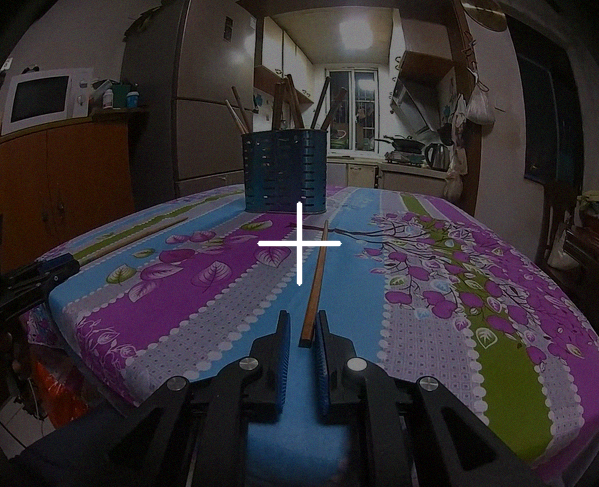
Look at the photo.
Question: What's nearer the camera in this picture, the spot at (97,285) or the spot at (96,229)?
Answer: the spot at (97,285)

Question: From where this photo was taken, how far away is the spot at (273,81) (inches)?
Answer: roughly 81 inches

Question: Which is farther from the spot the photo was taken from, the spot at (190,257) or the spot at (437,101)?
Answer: the spot at (437,101)

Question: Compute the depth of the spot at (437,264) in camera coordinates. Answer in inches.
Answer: roughly 8 inches

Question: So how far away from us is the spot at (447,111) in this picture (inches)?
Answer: roughly 57 inches

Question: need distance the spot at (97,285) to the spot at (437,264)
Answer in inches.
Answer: roughly 13 inches

